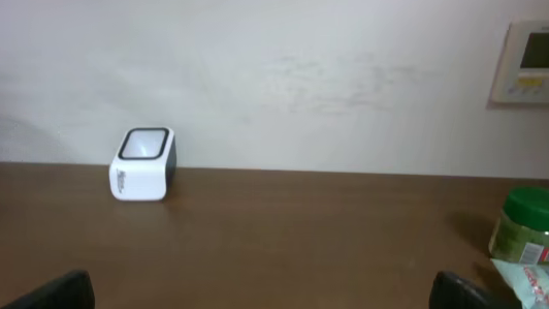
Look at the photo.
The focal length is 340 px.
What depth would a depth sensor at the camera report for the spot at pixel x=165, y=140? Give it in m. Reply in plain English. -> The spot at pixel x=165, y=140 is at a depth of 0.577 m.
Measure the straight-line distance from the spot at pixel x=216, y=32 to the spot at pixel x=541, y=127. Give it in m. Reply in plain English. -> A straight line from the spot at pixel x=216, y=32 to the spot at pixel x=541, y=127 would be 0.577 m long.
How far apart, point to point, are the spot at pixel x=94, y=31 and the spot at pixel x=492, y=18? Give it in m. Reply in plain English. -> Taking depth into account, the spot at pixel x=94, y=31 and the spot at pixel x=492, y=18 are 0.653 m apart.
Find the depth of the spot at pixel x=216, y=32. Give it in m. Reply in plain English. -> The distance between the lens and the spot at pixel x=216, y=32 is 0.569 m.
